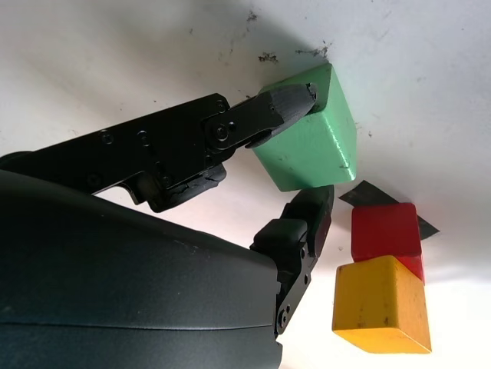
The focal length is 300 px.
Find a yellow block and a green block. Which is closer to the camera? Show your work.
Yellow block: pixel (379, 315), depth ≈ 18.5 cm
Green block: pixel (311, 155), depth ≈ 16.0 cm
Comparison: 16.0 < 18.5
Closer to the camera: green block
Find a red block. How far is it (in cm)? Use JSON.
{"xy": [384, 230], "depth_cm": 22.7}
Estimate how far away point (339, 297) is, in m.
0.215
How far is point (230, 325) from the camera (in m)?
0.079
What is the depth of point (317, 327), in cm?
47.7
